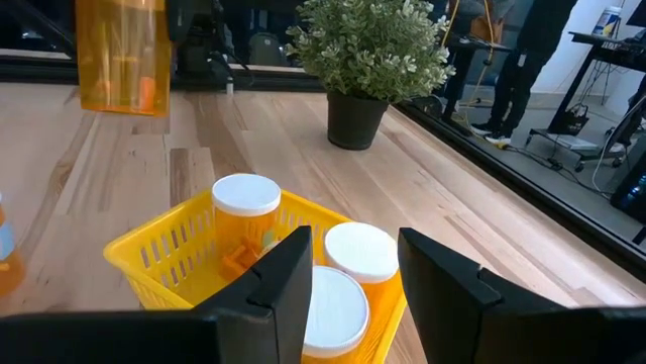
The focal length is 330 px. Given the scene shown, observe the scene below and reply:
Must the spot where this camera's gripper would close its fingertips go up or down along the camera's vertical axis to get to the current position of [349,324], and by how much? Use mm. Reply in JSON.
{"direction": "down", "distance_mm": 45}

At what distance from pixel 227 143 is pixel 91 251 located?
210 millimetres

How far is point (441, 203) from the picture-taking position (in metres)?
0.376

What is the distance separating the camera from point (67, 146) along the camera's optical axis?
0.354m

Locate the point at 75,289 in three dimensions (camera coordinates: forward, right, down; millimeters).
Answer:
(213, -167, 70)

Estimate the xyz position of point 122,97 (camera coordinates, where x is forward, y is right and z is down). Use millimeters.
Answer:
(156, -99, -41)

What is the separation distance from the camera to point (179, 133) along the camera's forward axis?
16.47 inches

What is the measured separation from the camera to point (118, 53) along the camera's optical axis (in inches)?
5.95

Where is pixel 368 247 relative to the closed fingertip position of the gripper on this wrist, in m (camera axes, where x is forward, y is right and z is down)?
(0.081, 0.013, 0.019)

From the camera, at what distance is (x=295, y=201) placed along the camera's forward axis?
24.2 centimetres

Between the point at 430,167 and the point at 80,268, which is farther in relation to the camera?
the point at 430,167

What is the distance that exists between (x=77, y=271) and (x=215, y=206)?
0.370 ft

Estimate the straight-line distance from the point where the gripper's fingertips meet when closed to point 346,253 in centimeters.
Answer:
7.7

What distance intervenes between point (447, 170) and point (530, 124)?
139.70 inches

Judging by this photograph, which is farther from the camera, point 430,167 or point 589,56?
point 589,56

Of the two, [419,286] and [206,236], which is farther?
[206,236]

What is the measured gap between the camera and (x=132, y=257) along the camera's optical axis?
0.608ft

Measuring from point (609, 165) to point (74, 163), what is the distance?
146.90 inches

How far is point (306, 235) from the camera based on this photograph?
98 millimetres

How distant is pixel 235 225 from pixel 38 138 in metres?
0.310

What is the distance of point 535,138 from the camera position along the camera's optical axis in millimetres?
3143

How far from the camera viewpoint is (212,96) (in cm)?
54.8

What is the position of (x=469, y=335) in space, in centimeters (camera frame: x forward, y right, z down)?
(6.3, 2.7, 2.9)

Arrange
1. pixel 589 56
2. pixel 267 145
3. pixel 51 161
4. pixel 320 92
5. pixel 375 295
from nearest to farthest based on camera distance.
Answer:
pixel 375 295 < pixel 51 161 < pixel 267 145 < pixel 320 92 < pixel 589 56

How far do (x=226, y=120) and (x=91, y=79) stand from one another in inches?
13.07

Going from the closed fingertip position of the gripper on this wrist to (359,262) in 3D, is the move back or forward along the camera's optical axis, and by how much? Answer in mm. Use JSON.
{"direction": "forward", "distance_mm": 70}

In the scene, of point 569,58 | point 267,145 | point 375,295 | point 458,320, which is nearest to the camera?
point 458,320
